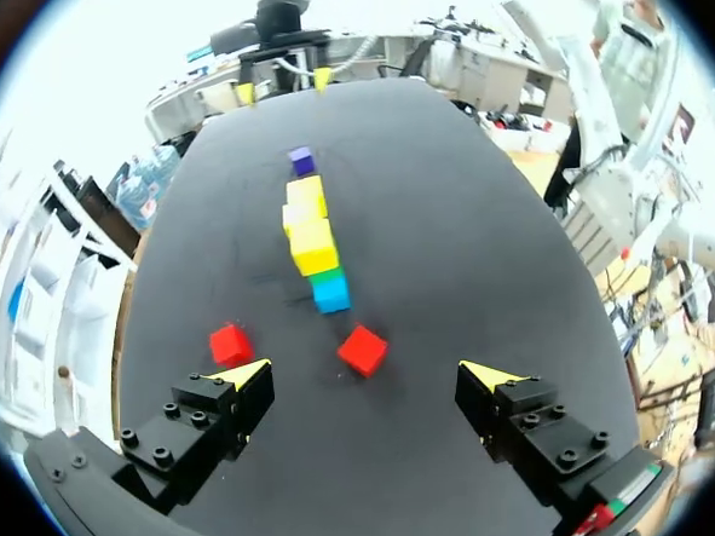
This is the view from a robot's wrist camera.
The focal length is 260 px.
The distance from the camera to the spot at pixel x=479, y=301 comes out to 24.6 centimetres.
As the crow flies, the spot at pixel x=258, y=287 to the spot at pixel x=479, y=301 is 24.6 centimetres.
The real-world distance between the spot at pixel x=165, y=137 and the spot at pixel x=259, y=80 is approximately 129.0 centimetres.
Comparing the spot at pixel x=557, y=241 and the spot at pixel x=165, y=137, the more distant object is the spot at pixel x=165, y=137.
